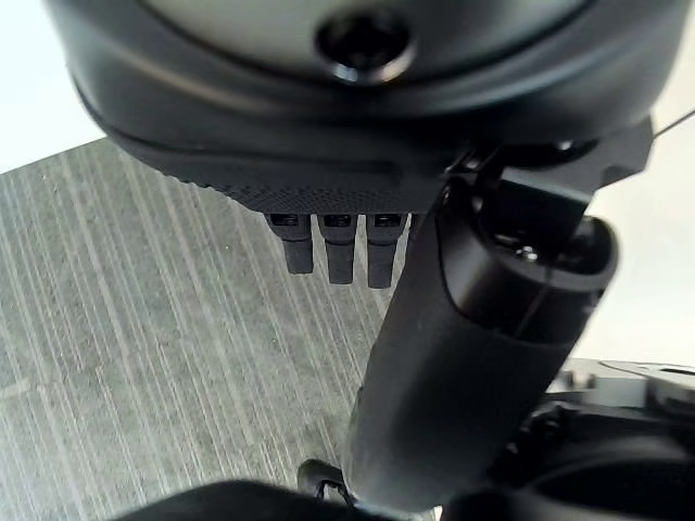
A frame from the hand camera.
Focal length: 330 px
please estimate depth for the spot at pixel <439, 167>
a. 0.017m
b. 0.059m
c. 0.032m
b

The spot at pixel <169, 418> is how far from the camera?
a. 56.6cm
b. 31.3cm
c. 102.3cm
a

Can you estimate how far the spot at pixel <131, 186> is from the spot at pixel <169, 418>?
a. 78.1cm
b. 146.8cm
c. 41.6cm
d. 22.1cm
c

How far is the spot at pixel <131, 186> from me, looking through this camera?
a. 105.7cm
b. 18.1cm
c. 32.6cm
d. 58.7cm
d

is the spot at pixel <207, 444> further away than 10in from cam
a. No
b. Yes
b

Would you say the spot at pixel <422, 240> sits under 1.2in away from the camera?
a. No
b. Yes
a

